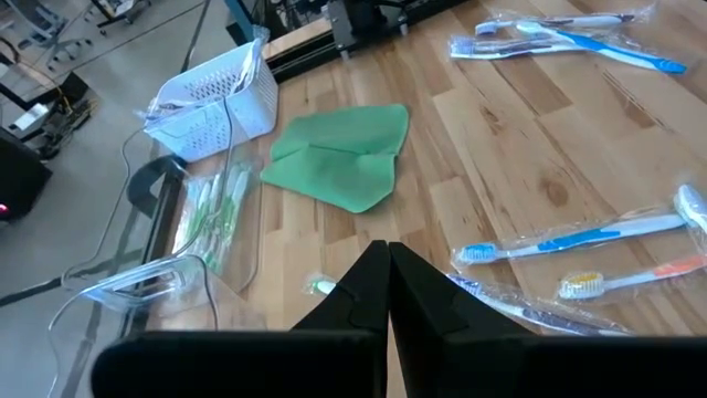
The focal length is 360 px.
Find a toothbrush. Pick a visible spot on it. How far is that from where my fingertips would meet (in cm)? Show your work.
Where the fingertips would meet: at (388, 264), depth ~ 11.0 cm
Toothbrush: at (636, 59), depth ~ 38.0 cm
Forward = object depth - fingertip depth = 38.0 - 11.0 = 27.0 cm
Right of the fingertips ~ 29.2 cm
Down from the fingertips ~ -17.2 cm
Straight-line distance = sqrt(forward**2 + right**2 + down**2) = sqrt(27.0**2 + 29.2**2 + (-17.2)**2) = 43.3 cm
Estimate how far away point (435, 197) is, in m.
0.379
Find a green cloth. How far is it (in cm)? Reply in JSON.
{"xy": [335, 150], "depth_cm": 45.7}
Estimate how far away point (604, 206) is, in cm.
30.7
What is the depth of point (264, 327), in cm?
35.9
